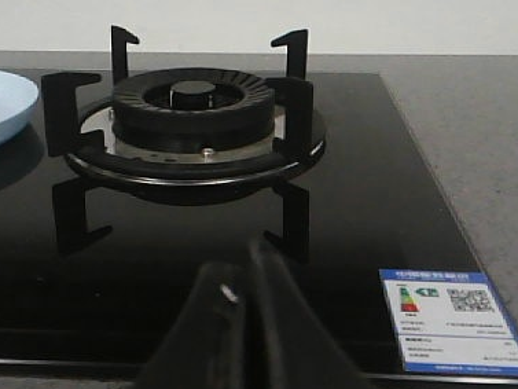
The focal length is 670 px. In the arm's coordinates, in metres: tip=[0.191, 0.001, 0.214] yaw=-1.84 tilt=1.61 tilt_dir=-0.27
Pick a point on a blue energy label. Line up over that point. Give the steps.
Blue energy label: pixel (454, 323)
Where the gripper would land: below the image
Gap right in the image ≈ 0.078 m
Gap up in the image ≈ 0.127 m
Image right, in the arm's axes = (cos(yaw), sin(yaw)) = (cos(-1.84), sin(-1.84)) = (-0.266, -0.964)
Image up, in the arm's axes = (-sin(yaw), cos(yaw)) = (0.964, -0.266)
Move = gap right × image right + gap up × image up = 0.078 × (-0.266, -0.964) + 0.127 × (0.964, -0.266) = (0.102, -0.109) m
Goal = tip + move = (0.191, 0.001) + (0.102, -0.109) = (0.293, -0.108) m
Length of the move = √(0.102² + (-0.109)²) = 0.149 m
Already lined up (within 0.02 m)? 0.149 ≥ 0.02, so no
